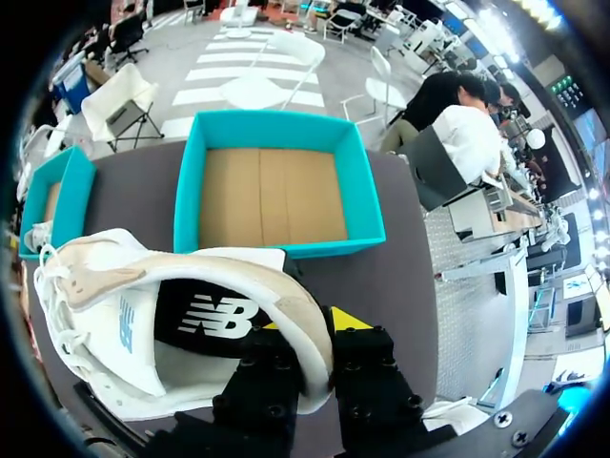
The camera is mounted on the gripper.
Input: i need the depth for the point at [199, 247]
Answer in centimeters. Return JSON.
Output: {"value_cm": 38}
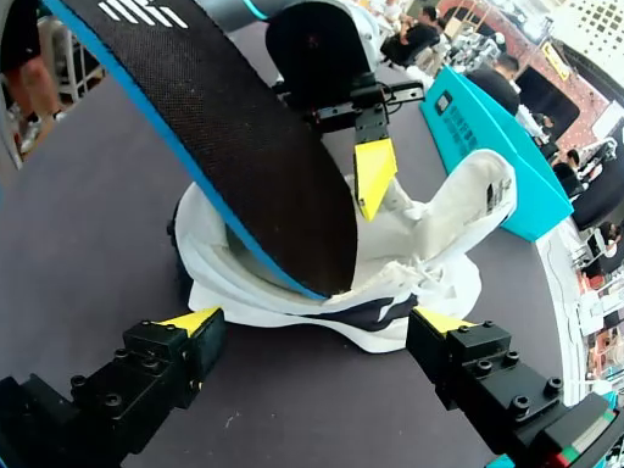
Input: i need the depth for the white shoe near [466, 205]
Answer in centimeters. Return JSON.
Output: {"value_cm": 15}
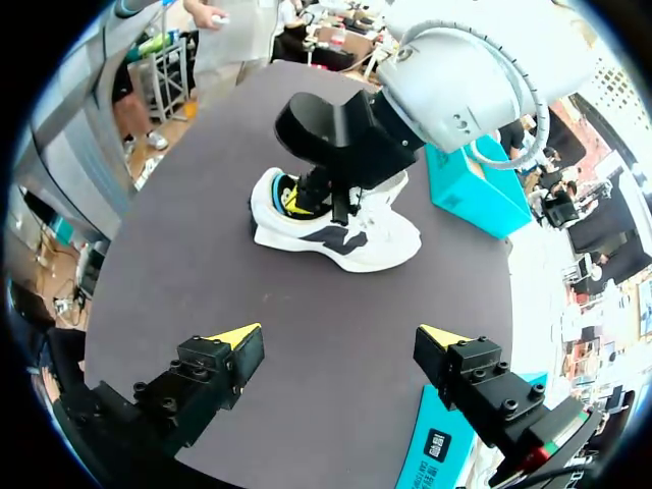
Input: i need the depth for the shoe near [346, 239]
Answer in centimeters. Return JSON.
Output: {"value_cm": 31}
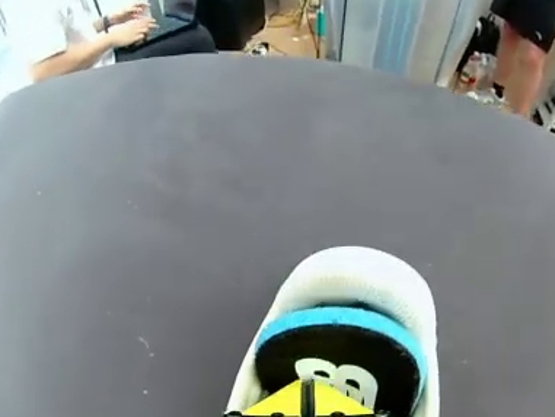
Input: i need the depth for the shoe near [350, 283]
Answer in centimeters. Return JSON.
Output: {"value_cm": 9}
